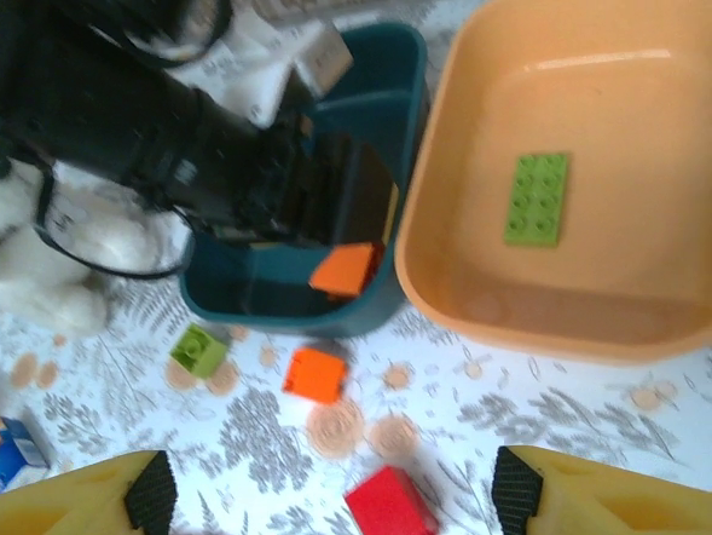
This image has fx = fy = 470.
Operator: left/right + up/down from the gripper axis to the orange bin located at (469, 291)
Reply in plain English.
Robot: The alignment correction needed for the orange bin located at (469, 291) in gripper coordinates is 92 millimeters to the right and 59 millimeters down.
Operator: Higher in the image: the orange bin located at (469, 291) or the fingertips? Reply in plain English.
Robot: The orange bin located at (469, 291) is higher in the image.
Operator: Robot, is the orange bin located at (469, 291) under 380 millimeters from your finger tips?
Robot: Yes
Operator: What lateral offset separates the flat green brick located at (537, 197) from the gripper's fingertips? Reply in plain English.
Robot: To line the gripper up with the flat green brick located at (537, 197), it needs to move 135 millimeters to the right.
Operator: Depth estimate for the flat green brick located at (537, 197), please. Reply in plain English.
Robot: The picture puts the flat green brick located at (537, 197) at a depth of 302 millimeters.
